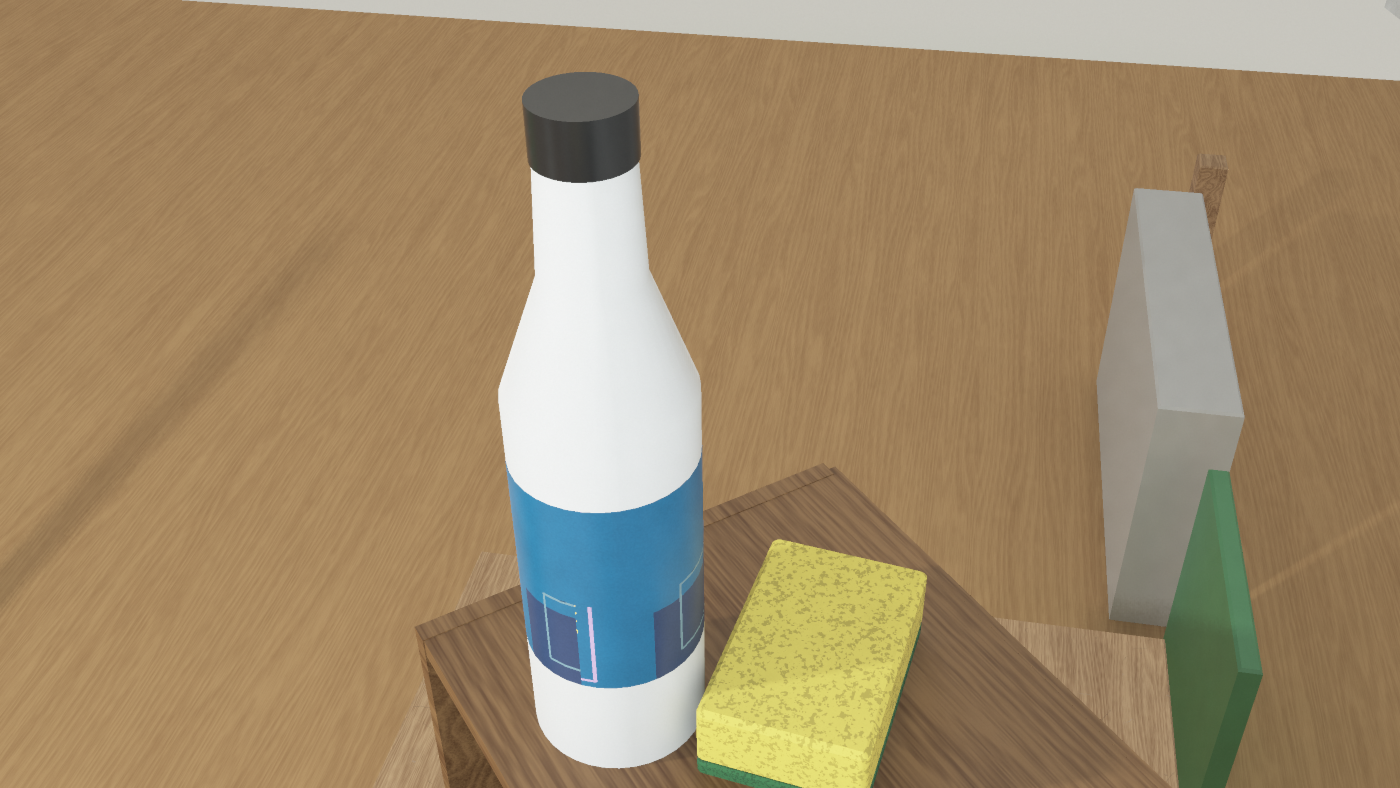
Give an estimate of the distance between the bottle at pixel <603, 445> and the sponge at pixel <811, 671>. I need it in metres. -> 0.13
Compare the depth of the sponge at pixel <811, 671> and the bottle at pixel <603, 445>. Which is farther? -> sponge
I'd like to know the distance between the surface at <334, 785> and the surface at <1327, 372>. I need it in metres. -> 2.17
